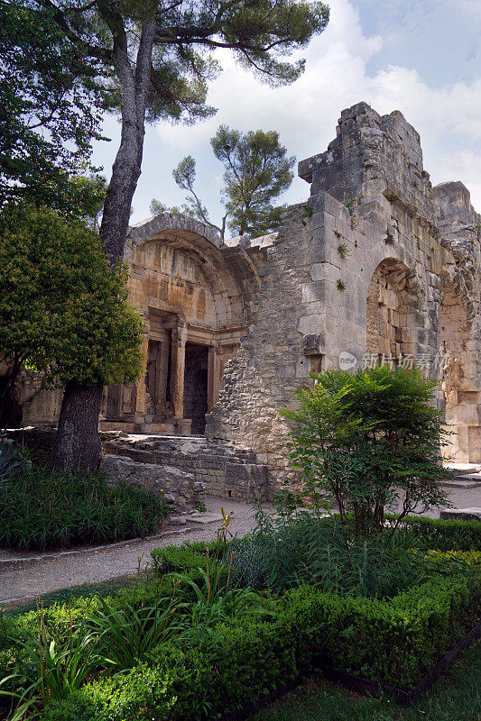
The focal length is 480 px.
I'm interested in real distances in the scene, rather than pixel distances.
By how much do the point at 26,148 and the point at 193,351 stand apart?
41.1 ft

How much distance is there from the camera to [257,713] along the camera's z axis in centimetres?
235

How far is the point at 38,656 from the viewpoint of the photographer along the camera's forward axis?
2219mm

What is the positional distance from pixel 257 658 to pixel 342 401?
2.15 metres

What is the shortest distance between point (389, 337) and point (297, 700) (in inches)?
392

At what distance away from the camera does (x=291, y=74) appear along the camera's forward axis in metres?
12.1

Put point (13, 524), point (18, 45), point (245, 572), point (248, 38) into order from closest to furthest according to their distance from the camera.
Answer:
point (245, 572) → point (13, 524) → point (18, 45) → point (248, 38)

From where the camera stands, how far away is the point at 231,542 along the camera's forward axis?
401 centimetres

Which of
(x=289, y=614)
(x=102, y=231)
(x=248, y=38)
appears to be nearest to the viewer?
(x=289, y=614)

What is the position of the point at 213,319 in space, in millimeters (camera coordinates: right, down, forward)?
(-1009, -1530, 17734)

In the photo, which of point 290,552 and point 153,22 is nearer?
point 290,552

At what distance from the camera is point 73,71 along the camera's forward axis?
363 inches

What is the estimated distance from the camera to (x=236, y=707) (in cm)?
224

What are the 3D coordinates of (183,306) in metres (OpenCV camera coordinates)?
(-1.98, -1.87, 16.59)

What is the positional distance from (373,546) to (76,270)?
6.70 meters

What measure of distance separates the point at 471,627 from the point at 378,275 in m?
8.93

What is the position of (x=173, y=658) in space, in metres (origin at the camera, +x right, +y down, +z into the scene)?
(-0.29, 1.32, 2.10)

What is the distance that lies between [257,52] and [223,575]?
1258 centimetres

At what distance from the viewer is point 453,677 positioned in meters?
2.75

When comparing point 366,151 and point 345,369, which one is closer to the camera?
point 345,369

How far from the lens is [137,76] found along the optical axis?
34.9ft

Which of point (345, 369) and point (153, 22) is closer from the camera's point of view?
point (345, 369)

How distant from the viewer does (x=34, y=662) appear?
2.15 meters
